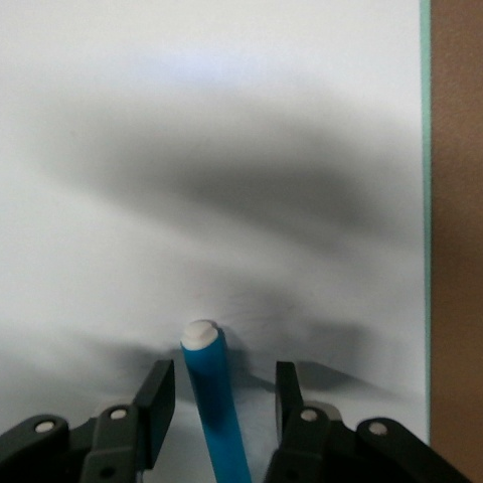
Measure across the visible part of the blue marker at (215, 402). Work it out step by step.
Actual span ≈ 1.5 cm
Edges: (197, 406), (234, 399)
Span in pixels = sqrt((234 - 197)^2 + (406 - 399)^2) = 38 px
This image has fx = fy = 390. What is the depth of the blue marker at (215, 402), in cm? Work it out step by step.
Distance from the camera = focal length * actual span / span in pixels = 390 * 1.5 / 38 = 15.4 cm
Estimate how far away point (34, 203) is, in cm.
15.4
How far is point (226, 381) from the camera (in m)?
0.16
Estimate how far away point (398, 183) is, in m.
0.14
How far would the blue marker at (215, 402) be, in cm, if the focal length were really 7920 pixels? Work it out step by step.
Distance from the camera = focal length * actual span / span in pixels = 7920 * 1.5 / 38 = 312.6 cm
